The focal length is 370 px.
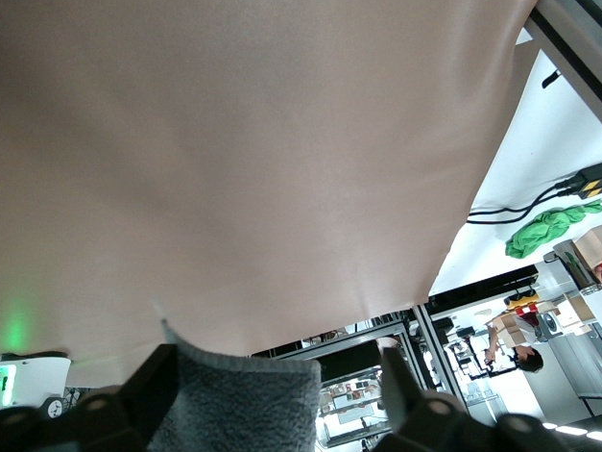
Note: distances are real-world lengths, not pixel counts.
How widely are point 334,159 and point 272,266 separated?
12.38 inches

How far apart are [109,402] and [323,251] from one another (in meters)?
0.612

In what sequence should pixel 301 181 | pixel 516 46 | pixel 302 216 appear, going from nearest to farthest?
pixel 516 46
pixel 301 181
pixel 302 216

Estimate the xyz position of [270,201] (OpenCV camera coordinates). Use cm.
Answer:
(-4.2, -3.3, 51.2)

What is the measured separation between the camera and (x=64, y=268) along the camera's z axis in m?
0.522

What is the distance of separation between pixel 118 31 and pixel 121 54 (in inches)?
0.73

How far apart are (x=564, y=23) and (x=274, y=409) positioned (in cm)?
35.5

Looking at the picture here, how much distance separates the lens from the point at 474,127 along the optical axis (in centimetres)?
47.8

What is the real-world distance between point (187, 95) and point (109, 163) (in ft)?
0.373

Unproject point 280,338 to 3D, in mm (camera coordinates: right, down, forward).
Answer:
(-71, 397, 1315)

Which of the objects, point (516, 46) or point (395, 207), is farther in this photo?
point (395, 207)

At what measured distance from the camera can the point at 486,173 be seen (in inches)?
23.80

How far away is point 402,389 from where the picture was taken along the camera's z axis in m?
0.119

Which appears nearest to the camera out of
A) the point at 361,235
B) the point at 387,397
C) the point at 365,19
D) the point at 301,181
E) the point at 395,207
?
the point at 387,397

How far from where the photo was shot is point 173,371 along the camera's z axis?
14.7 centimetres

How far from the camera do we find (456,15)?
32.1 cm

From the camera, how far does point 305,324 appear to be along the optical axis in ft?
4.037

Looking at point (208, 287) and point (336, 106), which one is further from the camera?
point (208, 287)

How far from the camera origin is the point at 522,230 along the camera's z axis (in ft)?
3.075

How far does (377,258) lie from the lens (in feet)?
2.734

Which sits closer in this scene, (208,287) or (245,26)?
(245,26)

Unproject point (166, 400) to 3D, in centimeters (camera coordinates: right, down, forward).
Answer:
(-5.1, 6.7, 14.1)

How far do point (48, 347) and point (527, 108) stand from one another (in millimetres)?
971
